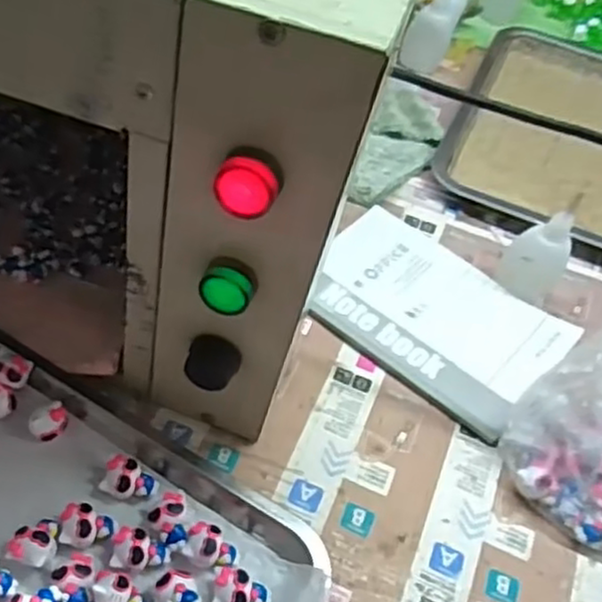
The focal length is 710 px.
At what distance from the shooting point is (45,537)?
0.376m

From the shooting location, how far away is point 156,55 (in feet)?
0.999

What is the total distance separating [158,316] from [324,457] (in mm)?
155

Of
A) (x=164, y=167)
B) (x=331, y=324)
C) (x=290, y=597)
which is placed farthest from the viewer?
(x=331, y=324)

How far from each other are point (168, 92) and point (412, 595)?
0.320 meters

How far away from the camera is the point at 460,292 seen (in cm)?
61.1

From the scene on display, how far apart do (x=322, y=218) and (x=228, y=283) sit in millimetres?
62

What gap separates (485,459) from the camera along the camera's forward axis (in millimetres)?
514

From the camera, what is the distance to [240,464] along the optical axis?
46.7 cm

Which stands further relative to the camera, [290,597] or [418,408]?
[418,408]

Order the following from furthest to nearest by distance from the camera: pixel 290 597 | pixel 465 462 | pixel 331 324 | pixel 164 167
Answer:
1. pixel 331 324
2. pixel 465 462
3. pixel 290 597
4. pixel 164 167

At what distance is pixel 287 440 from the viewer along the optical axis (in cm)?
48.8

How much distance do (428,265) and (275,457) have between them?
0.228 metres

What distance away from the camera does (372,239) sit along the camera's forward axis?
625 mm

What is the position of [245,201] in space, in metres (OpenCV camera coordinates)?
(-0.026, -0.042, 0.325)

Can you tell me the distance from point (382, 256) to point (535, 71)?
13.71 inches

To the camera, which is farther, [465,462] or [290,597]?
[465,462]

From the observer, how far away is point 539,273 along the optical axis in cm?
60.6

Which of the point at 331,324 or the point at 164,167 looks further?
the point at 331,324

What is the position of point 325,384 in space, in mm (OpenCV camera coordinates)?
(16, 63, 527)

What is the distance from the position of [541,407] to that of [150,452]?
0.269 meters

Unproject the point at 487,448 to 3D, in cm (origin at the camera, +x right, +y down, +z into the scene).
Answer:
(12.6, 10.5, 51.9)

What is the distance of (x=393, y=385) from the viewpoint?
53.9 cm
